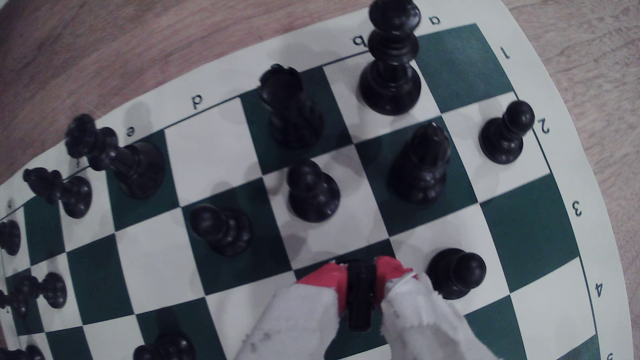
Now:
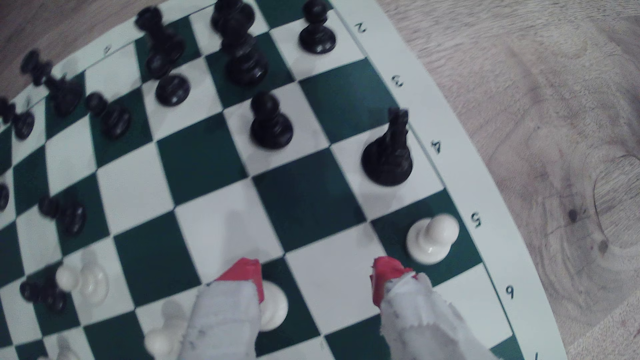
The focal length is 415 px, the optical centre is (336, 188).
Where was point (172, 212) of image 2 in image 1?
out of view
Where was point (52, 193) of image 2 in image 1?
[138, 307]
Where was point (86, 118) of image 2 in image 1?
[179, 210]
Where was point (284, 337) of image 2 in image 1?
out of view
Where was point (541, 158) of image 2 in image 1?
out of view
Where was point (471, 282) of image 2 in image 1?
out of view
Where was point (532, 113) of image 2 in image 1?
out of view
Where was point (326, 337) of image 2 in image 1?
out of view
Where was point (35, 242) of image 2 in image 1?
[119, 359]
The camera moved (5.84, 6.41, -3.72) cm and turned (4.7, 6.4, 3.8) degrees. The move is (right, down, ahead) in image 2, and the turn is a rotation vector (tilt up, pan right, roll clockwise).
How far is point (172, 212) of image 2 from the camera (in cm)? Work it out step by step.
In image 1: out of view, so can't triangulate
Estimated depth ≈ 16.7 cm
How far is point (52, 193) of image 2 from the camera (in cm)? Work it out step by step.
In image 1: (138, 307)
Lens distortion: too large to triangulate
Estimated depth ≈ 16.9 cm
